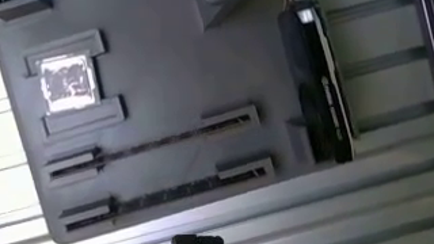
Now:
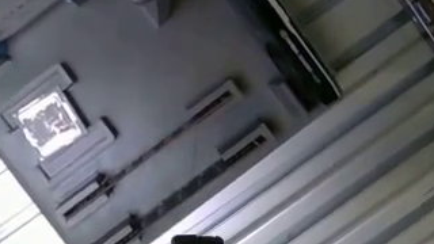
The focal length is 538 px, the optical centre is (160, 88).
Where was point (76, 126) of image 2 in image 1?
[92, 94]
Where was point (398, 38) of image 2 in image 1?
[424, 124]
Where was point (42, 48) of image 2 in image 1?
[88, 8]
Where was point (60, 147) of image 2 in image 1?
[69, 108]
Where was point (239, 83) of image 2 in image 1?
[260, 111]
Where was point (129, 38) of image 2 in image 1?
[172, 31]
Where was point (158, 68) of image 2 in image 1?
[188, 68]
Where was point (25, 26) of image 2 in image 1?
out of view
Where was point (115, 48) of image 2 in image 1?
[156, 35]
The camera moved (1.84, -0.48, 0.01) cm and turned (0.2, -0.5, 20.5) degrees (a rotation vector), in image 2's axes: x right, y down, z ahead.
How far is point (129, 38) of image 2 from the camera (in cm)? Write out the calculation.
Match in image 1: (172, 31)
Lens distortion: small
Corrected for the turn = (172, 31) rotated by (-0.2, 0.5, -20.5) degrees = (156, 31)
Parallax in x = 156 − 129 = 27 px
Pixels from centre = 156 − 160 = -4 px
Depth = (focal length × move right − pixels from centre × move ahead) ÷ parallax = (538 × 1.84 − (-4) × 0.01) ÷ 27 = (989.92 − (-0.04)) ÷ 27 = 989.96 ÷ 27 = 36.7 cm
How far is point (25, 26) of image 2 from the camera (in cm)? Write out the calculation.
Match in image 1: out of view, so can't triangulate
Estimated depth ≈ 36.4 cm
